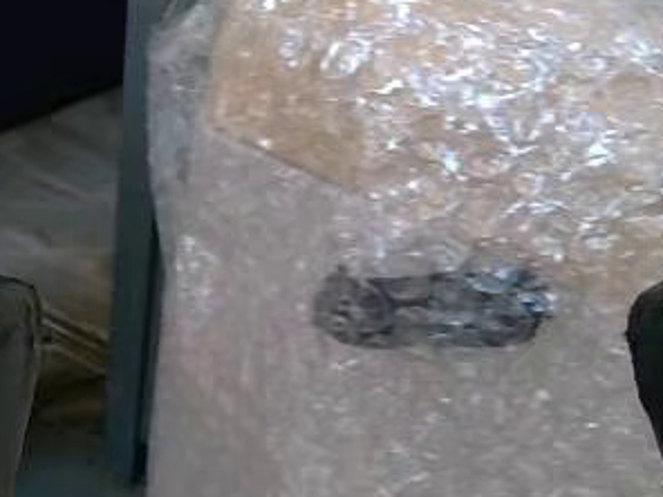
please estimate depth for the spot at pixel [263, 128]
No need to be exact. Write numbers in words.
Two hundred eight millimetres
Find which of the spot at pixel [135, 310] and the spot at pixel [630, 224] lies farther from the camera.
The spot at pixel [135, 310]
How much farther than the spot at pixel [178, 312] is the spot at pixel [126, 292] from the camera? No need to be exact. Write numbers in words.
Seven hundred sixty millimetres
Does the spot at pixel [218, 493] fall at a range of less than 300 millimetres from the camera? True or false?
True
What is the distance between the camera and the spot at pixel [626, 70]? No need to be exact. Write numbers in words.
One hundred sixty-six millimetres
